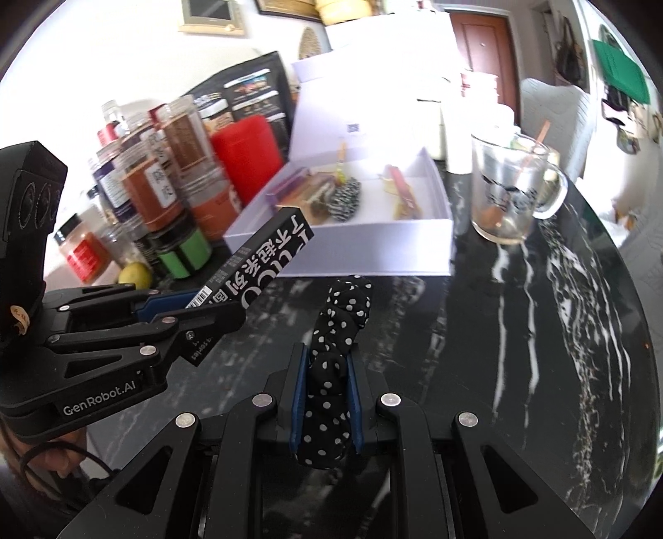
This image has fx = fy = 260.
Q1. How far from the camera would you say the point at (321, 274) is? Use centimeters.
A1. approximately 25.5 cm

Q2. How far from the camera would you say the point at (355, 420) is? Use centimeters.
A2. approximately 7.3 cm

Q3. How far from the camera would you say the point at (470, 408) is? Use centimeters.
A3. approximately 13.3 cm

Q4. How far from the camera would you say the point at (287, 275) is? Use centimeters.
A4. approximately 26.8 cm

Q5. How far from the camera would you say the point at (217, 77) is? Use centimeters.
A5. approximately 33.1 cm

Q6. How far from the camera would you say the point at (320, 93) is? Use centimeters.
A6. approximately 39.5 cm

